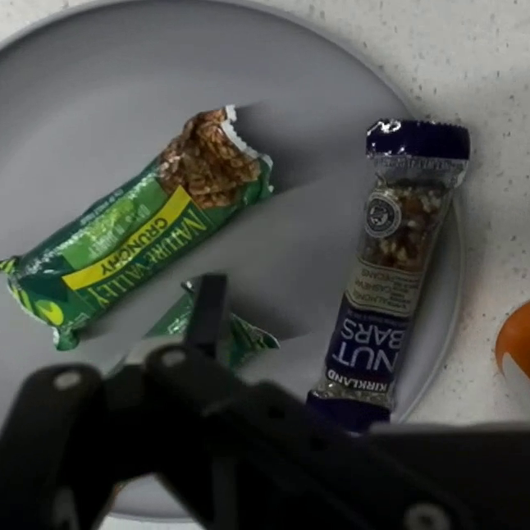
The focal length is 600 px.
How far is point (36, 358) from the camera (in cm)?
29.5
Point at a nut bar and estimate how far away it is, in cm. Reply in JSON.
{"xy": [201, 182], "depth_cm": 24.9}
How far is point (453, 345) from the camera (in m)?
0.323
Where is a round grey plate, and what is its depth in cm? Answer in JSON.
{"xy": [52, 122], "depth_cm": 26.1}
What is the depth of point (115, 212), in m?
0.249
